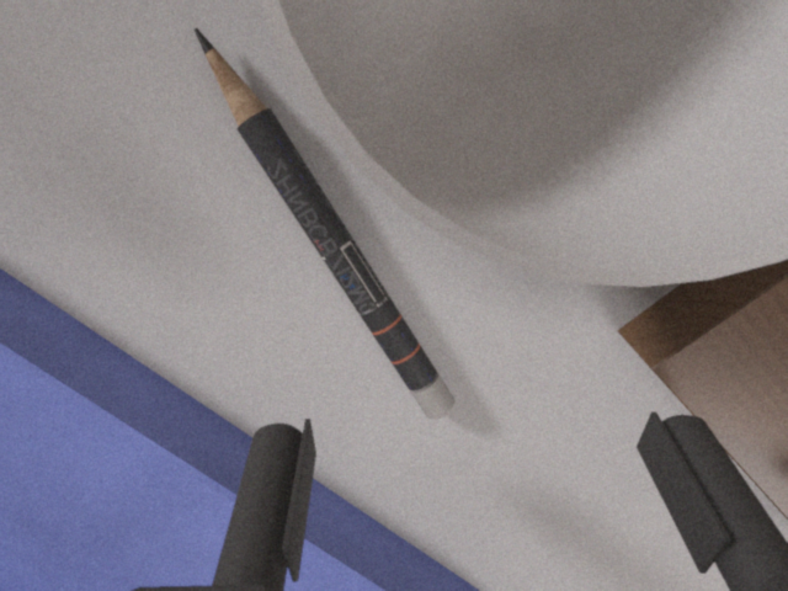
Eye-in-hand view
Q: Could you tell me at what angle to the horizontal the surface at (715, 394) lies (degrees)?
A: 0 degrees
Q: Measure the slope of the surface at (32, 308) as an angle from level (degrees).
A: 90 degrees
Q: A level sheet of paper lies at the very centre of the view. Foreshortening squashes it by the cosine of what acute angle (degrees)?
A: 21 degrees
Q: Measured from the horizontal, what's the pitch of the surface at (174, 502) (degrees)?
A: 0 degrees
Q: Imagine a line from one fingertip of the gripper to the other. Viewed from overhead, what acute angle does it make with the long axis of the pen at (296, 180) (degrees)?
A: 60 degrees
